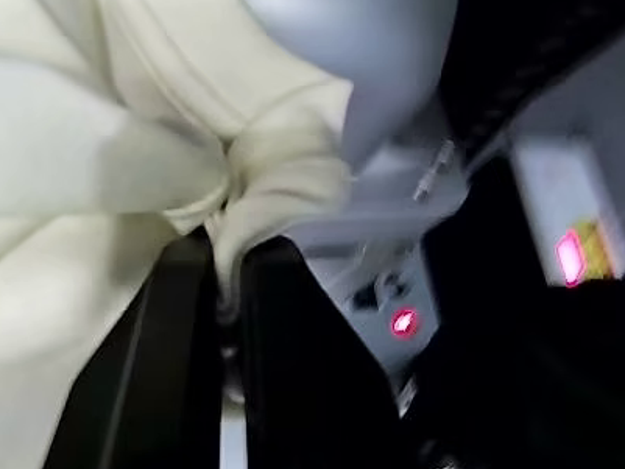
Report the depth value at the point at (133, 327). ~64 millimetres
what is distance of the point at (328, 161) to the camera ~97 millimetres
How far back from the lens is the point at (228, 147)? ~103 millimetres
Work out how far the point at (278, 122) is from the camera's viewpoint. ~103 millimetres
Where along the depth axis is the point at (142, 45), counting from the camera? ~98 millimetres
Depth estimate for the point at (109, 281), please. ~88 millimetres
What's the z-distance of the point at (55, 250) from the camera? ~86 millimetres
